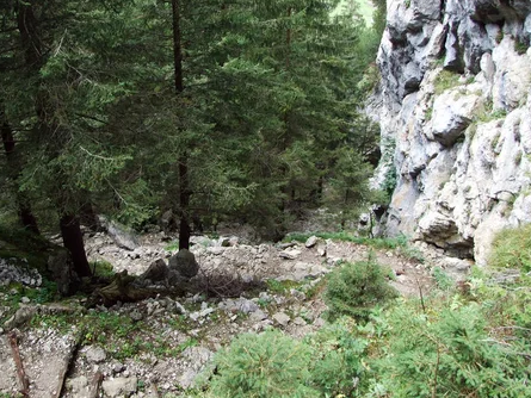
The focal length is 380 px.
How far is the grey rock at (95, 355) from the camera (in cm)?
643.0
